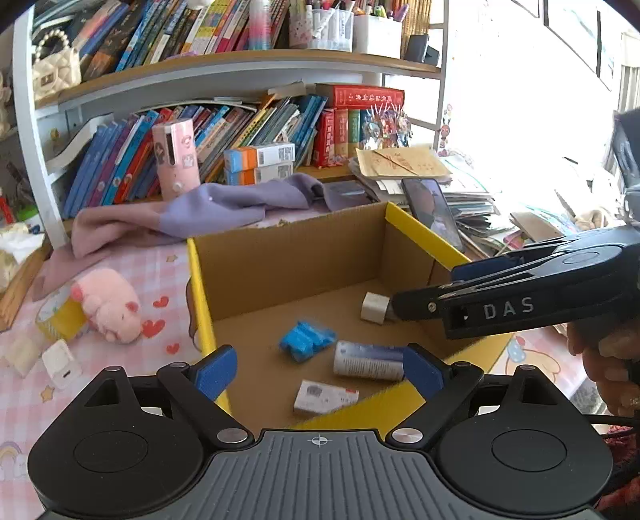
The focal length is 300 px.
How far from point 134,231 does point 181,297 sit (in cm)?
20.4

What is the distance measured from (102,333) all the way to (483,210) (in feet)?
2.321

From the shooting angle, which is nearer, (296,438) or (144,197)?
(296,438)

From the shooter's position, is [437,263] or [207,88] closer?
[437,263]

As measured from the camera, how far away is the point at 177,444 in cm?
5.3

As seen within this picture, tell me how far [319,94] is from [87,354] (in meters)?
0.746

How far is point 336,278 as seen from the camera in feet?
1.273

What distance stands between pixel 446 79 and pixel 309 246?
0.610 m

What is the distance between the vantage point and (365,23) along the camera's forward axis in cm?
45.1

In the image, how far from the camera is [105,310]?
27.7cm

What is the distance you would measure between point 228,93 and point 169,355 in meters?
0.651

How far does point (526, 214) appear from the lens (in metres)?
0.443

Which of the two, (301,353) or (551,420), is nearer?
(551,420)

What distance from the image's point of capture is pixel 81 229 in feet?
1.336

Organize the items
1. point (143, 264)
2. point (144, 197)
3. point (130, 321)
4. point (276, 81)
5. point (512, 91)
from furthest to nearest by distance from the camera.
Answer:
point (512, 91) > point (276, 81) > point (144, 197) > point (143, 264) > point (130, 321)

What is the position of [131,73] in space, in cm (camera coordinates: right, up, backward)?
(-35.4, 37.9, -37.4)

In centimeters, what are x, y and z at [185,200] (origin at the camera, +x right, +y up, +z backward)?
(-23.8, 13.3, -47.3)

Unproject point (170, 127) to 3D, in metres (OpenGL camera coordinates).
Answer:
(-0.273, 0.269, -0.440)

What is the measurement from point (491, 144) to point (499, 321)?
1.424 m

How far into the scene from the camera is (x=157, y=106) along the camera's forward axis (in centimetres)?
48.8

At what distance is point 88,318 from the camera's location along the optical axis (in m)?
0.281

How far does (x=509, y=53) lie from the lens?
879 millimetres

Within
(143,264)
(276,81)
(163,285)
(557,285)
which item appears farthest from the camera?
(276,81)
